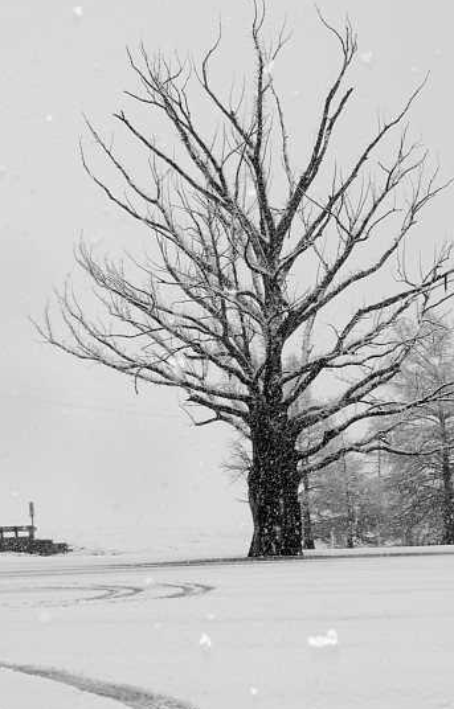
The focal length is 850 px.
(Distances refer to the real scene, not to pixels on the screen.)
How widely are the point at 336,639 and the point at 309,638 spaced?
0.48 feet

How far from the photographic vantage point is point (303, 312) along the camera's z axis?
16.5 m

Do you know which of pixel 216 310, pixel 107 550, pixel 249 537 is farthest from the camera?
pixel 249 537

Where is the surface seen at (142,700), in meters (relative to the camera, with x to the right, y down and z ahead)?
(-0.28, 1.14, 2.74)

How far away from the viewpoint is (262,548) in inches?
625

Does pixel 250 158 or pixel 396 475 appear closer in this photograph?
pixel 250 158

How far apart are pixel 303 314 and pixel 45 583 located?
8.80 m

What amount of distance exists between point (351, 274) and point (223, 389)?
3.50m

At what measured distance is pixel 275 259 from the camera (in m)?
16.8

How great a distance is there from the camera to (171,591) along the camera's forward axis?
7.42 metres

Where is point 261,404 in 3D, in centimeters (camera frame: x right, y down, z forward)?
(65, 93, 1577)

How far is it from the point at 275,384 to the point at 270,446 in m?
1.17

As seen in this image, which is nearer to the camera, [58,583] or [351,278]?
[58,583]

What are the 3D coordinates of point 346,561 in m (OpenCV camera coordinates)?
(1.79, 3.11, 12.48)

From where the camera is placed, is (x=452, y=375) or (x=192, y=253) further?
(x=452, y=375)

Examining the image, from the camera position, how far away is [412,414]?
107 ft

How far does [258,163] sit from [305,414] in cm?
507

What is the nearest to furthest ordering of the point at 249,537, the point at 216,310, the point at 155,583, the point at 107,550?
the point at 155,583 < the point at 216,310 < the point at 107,550 < the point at 249,537

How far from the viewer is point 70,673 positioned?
323cm

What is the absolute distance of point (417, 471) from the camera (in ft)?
116

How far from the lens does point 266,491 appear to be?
15.8 meters

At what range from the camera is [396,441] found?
35.8 m

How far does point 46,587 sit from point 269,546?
795 cm
